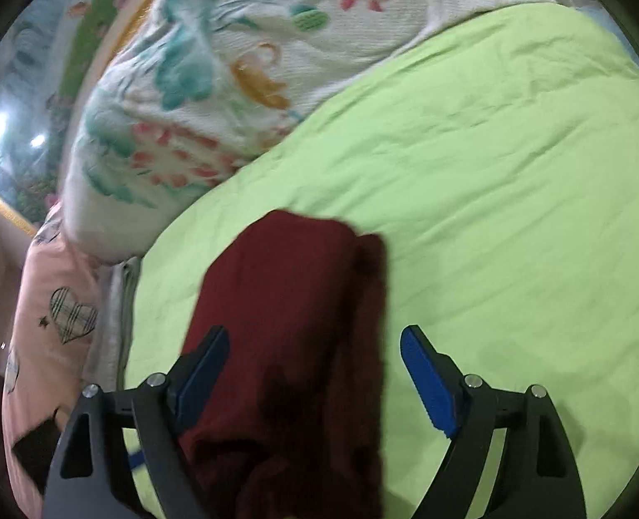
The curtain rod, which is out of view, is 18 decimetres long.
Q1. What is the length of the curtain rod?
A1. 18 decimetres

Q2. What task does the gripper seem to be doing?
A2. It seems to be picking up or handling a piece of cloth on a bed.

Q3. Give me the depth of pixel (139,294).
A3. About 60.3 centimetres.

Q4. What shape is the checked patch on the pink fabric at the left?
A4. a heart

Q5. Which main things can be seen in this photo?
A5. gripper jaws, dark red cloth, green sheet, patterned fabrics

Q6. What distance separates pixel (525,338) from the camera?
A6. Its depth is about 11.1 centimetres.

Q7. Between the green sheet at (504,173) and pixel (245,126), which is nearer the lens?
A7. Looks like the green sheet at (504,173).

